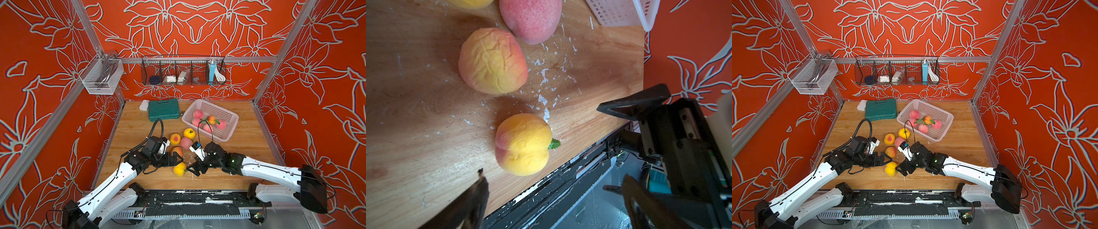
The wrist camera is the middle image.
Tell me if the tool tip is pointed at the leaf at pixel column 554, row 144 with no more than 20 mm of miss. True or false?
false
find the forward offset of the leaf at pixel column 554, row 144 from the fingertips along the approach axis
3.7 in more.
